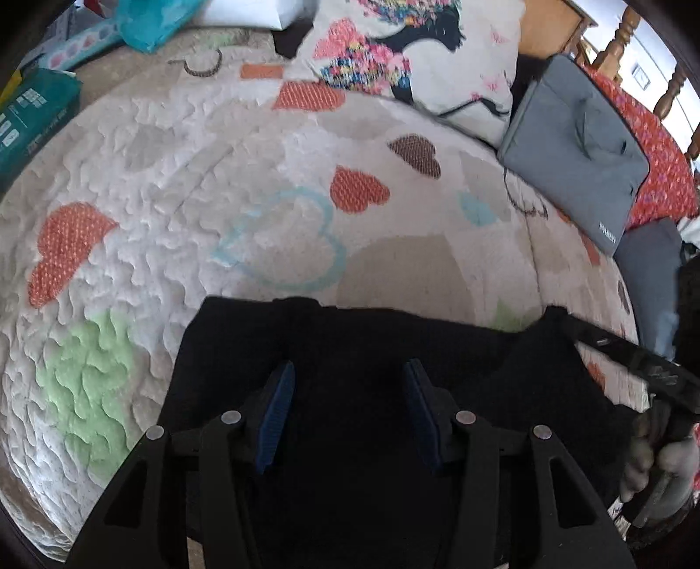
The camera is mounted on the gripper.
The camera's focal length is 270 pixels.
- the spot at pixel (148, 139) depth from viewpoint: 0.172 m
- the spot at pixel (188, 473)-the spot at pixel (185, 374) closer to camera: the spot at pixel (188, 473)
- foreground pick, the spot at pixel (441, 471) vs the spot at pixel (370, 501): the spot at pixel (441, 471)
